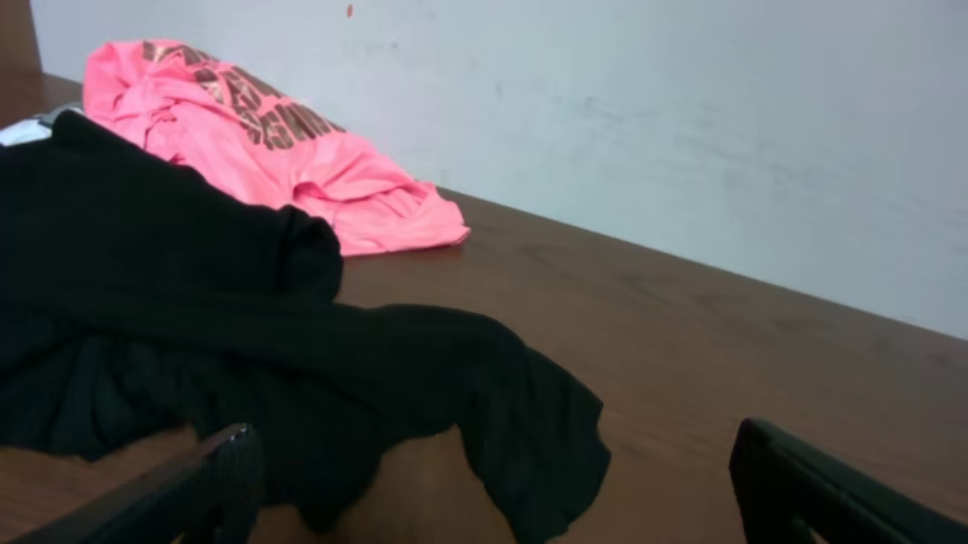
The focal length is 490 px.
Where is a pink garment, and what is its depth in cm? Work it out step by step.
Location: (176, 98)
Edge pixels: (93, 55), (444, 244)
Size in the image = sqrt((444 - 93)^2 + (244 - 55)^2) = 399 px
Physical size ≈ 39.4 cm
Distance = focal length * physical size / size in the image = 490 * 39.4 / 399 = 48.4 cm
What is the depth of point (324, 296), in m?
0.359
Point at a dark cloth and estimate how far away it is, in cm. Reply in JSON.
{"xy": [176, 325], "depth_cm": 23.0}
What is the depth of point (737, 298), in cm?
58.2
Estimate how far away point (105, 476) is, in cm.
22.4
